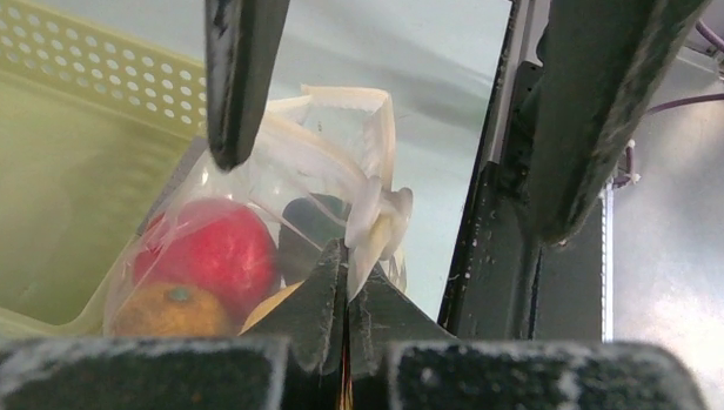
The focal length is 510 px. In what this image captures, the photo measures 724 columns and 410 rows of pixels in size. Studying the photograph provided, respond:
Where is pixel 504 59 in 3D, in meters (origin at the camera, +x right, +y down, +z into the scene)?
(0.168, -0.172, 0.592)

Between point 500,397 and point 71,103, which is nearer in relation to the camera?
point 500,397

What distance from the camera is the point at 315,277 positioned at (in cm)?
11.1

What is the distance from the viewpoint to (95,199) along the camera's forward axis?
1.219 feet

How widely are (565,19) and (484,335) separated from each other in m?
0.326

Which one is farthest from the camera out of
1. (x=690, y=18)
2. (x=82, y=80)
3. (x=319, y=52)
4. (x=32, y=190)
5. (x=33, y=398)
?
(x=319, y=52)

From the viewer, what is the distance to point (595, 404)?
0.105 ft

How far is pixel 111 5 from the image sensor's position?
488mm

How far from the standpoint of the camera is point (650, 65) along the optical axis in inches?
3.07

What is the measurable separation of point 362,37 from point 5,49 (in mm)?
334

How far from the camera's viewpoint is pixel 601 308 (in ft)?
1.401

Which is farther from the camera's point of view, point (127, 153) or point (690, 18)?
point (127, 153)

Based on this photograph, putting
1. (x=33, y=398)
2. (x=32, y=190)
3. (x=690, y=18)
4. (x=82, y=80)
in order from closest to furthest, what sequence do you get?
(x=33, y=398)
(x=690, y=18)
(x=32, y=190)
(x=82, y=80)

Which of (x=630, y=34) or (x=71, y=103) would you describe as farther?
(x=71, y=103)

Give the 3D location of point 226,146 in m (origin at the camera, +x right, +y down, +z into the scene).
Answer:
(-0.024, -0.011, 0.090)

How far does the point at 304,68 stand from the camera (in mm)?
505

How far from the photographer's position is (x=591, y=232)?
472mm

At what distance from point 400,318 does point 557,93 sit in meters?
0.053

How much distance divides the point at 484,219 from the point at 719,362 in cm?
22.9

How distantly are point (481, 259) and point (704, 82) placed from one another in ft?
1.549

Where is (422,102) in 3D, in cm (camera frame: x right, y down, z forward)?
(6.2, -10.6, 51.9)

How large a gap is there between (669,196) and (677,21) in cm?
53.0

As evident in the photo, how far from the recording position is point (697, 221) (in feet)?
1.701
